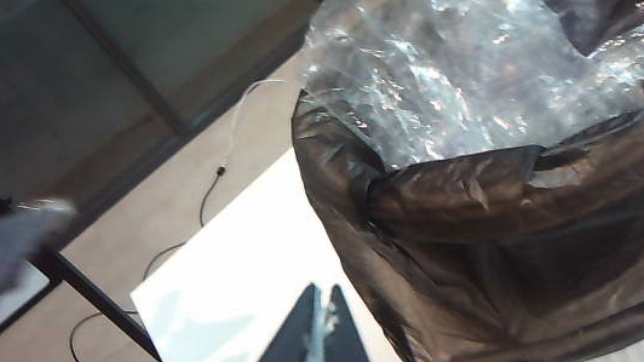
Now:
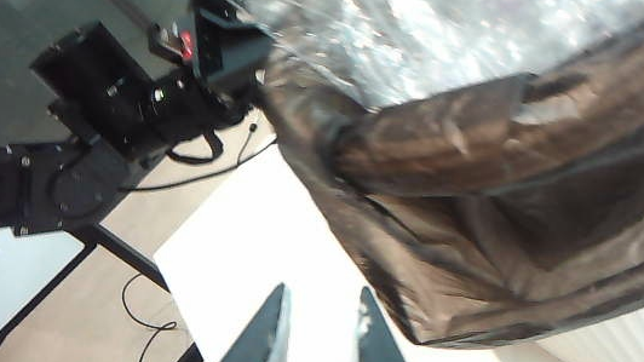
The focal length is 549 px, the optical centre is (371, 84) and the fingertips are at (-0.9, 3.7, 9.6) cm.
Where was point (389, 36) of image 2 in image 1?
[410, 102]
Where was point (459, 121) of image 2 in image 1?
[481, 181]
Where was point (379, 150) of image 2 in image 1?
[411, 200]
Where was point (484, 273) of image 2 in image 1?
[487, 315]
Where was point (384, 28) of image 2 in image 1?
[407, 95]
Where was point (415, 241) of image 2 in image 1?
[432, 283]
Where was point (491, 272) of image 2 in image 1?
[493, 315]
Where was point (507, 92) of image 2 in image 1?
[522, 160]
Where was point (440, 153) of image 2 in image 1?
[464, 206]
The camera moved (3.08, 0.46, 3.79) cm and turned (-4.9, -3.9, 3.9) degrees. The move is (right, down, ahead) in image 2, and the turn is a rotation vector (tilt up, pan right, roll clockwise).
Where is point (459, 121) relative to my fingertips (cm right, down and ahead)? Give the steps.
Match in image 1: (481, 181)
Lens distortion: small
With the camera's turn undone = (481, 181) rotated by (4.9, 3.9, -3.9) degrees = (524, 125)
Disparity in x = 524 − 459 = 65 px
Pixels from centre = 524 − 371 = 153 px
Depth = (focal length × move right − pixels from centre × move ahead) / disparity = (549 × 3.08 − 153 × 3.79) / 65 = (1690.92 − 579.87) / 65 = 1111.05 / 65 = 17.1 cm
Right of the camera = (x − centre x) × depth / focal length = (459 − 371) × 17.1 / 549 = 2.7 cm
Down from the camera = (y − centre y) × depth / focal length = (121 − 84) × 17.1 / 549 = 1.2 cm
From the fingertips = (right, down, depth) − fingertips = (2.7, 1.2, 17.1) − (-0.9, 3.7, 9.6) = (3.6, -2.5, 7.5) cm
Between the fingers? no
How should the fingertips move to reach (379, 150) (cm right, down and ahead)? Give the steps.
Match in image 1: (411, 200)
Lens distortion: small
With the camera's turn undone = (411, 200) rotated by (4.9, 3.9, -3.9) degrees = (454, 148)
Disparity in x = 454 − 379 = 75 px
Pixels from centre = 454 − 371 = 83 px
Depth = (focal length × move right − pixels from centre × move ahead) / disparity = (549 × 3.08 − 83 × 3.79) / 75 = (1690.92 − 314.57) / 75 = 1376.35 / 75 = 18.4 cm
Right of the camera = (x − centre x) × depth / focal length = (379 − 371) × 18.4 / 549 = 0.3 cm
Down from the camera = (y − centre y) × depth / focal length = (150 − 84) × 18.4 / 549 = 2.2 cm
From the fingertips = (right, down, depth) − fingertips = (0.3, 2.2, 18.4) − (-0.9, 3.7, 9.6) = (1.2, -1.5, 8.8) cm
Between the fingers? no
